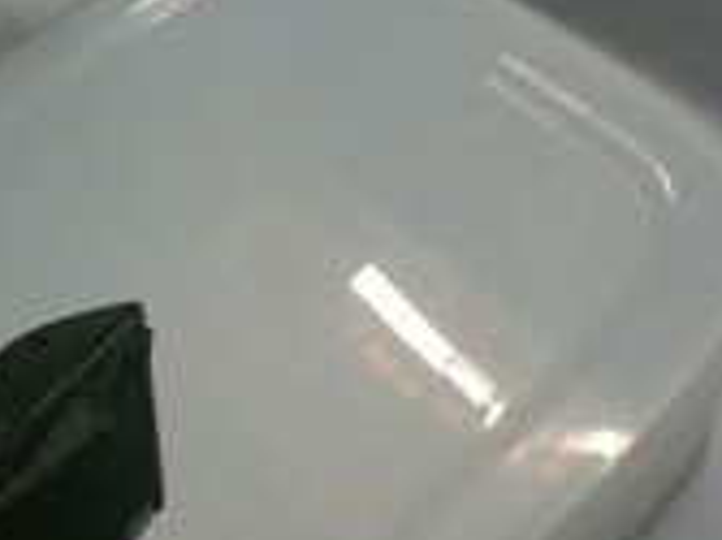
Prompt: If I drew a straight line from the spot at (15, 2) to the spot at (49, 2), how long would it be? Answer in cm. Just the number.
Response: 1.2

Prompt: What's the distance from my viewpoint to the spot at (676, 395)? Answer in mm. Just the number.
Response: 169

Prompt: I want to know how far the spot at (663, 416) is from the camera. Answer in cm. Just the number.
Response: 16.9

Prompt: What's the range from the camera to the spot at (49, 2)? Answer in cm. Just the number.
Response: 28.5

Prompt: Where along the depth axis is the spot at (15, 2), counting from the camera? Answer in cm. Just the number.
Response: 28.8

